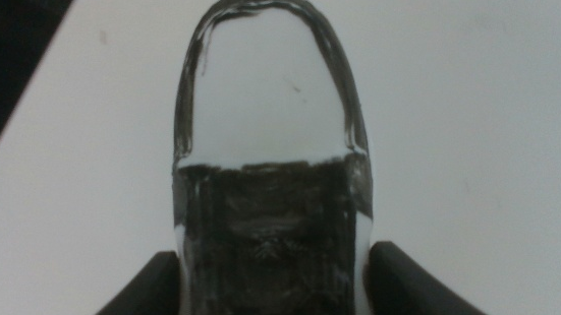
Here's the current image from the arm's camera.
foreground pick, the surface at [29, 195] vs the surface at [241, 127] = surface at [241, 127]
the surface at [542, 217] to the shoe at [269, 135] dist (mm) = 133
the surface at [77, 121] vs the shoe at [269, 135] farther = surface at [77, 121]
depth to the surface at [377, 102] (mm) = 179
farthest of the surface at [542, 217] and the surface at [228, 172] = surface at [542, 217]
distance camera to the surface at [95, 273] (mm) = 184
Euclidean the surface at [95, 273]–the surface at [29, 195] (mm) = 42
